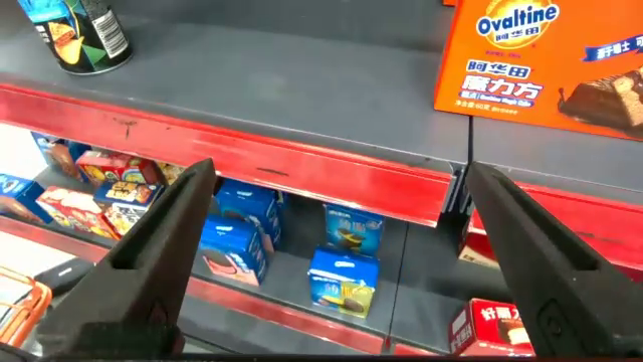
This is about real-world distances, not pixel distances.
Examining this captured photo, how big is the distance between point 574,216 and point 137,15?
457mm

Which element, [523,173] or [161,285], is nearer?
[161,285]

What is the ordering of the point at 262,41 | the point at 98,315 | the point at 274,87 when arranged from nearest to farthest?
the point at 98,315 < the point at 274,87 < the point at 262,41

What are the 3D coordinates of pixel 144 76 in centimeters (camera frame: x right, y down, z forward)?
(-15.4, -9.1, 29.5)

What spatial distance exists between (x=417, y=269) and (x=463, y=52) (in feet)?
1.525

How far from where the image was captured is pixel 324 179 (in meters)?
0.247

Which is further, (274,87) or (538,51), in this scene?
(274,87)

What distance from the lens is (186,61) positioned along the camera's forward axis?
1.021 feet

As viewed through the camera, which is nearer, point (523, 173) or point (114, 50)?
point (523, 173)

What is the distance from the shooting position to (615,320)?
0.213 feet

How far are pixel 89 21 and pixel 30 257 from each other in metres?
1.098

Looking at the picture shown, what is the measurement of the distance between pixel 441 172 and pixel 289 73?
156mm

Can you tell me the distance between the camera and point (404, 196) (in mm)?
234

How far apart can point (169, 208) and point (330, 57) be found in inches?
9.86

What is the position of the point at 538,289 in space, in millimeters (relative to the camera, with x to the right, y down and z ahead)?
(55, 28, 84)

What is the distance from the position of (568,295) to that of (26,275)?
1.358 meters

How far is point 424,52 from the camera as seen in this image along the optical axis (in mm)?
311

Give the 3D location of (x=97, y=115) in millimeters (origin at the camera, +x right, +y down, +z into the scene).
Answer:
(-183, -54, 276)

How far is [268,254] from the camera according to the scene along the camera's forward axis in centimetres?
60.9

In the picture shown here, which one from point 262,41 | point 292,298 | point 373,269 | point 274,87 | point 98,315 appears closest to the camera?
point 98,315

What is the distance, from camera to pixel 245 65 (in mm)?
303

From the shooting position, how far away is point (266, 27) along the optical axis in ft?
1.157

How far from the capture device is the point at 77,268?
1.113 metres
